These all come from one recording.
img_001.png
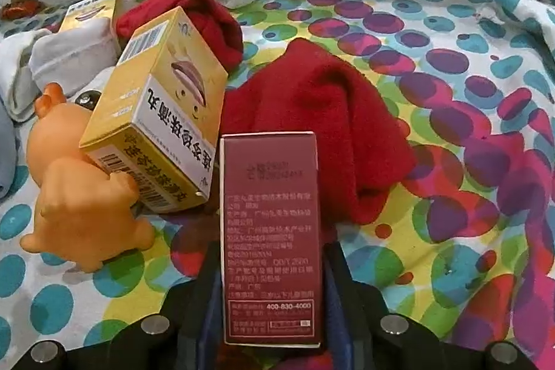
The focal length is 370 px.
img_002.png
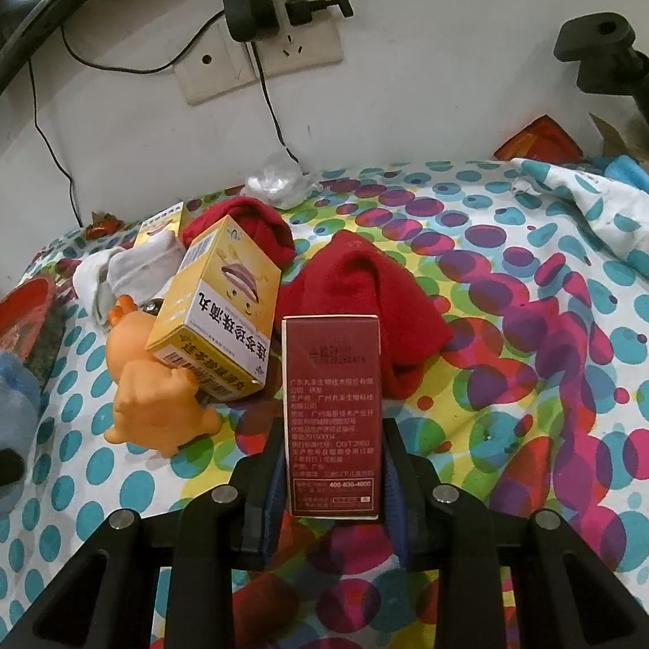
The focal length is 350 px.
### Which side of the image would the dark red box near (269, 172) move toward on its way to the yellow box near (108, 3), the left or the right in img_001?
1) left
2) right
1)

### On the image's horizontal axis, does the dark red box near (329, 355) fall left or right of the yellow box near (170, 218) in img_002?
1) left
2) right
2)

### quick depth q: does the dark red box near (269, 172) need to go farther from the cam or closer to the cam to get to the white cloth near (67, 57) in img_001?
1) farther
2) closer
1)

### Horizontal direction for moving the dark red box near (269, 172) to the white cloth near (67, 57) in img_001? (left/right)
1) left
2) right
1)

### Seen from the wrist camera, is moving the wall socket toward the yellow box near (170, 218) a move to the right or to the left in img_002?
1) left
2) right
1)

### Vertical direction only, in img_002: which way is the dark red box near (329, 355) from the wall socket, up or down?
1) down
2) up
1)

